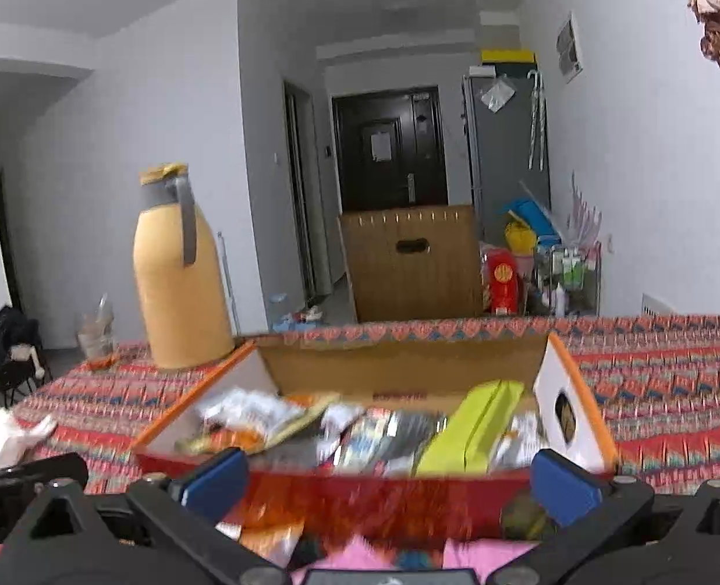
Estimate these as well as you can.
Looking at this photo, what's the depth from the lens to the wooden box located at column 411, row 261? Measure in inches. 47.2
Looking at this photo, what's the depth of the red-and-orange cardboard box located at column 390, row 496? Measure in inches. 8.8
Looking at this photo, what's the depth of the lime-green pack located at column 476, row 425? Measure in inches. 11.4
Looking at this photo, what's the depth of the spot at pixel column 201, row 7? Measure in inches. 97.4
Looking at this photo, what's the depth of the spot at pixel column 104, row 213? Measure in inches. 117.1
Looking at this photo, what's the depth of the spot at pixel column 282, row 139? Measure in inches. 131.9
